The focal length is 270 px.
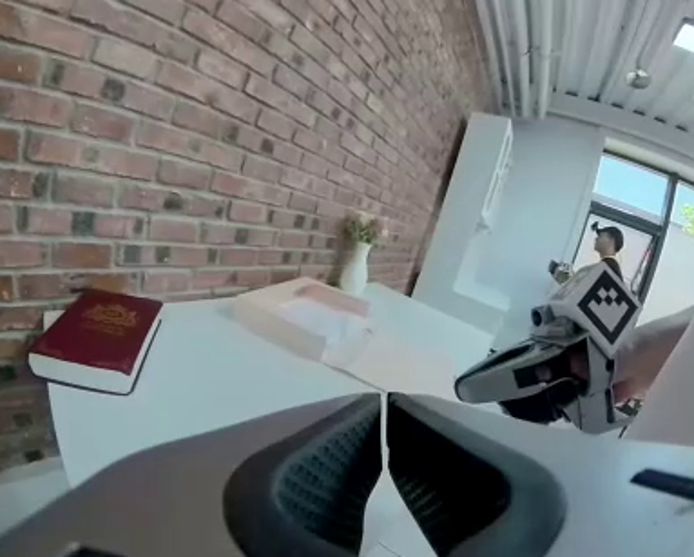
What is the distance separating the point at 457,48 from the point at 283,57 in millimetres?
1329

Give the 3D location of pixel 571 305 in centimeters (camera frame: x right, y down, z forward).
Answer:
(20.0, 2.7, 19.8)

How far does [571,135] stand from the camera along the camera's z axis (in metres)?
2.22

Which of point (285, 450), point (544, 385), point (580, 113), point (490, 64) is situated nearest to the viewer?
point (285, 450)

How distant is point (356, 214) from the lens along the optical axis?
104.9 cm

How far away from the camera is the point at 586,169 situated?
2.19 m

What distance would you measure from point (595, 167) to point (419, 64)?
263.7 centimetres

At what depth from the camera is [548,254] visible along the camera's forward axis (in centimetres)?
247.9

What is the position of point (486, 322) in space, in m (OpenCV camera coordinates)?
(0.919, 0.300, 1.665)

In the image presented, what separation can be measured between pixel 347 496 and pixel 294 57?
2.787 ft

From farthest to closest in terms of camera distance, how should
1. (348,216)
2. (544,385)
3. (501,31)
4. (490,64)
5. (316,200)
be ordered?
(490,64) > (501,31) > (348,216) > (316,200) > (544,385)

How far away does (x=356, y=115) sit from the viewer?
0.88 meters

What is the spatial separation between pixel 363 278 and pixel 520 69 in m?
2.28

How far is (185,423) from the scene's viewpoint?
13.51 inches

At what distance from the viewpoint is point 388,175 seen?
1201 mm

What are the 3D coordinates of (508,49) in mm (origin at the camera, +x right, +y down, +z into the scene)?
(1236, -1841, 1541)

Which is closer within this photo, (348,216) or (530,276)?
(348,216)

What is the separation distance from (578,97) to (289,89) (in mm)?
3453

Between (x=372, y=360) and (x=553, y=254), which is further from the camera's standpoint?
(x=553, y=254)

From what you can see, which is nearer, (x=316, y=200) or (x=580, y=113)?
(x=316, y=200)

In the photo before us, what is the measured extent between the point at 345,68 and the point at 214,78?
0.45 m

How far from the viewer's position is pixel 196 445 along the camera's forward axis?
72 mm

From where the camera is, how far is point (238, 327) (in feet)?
2.06
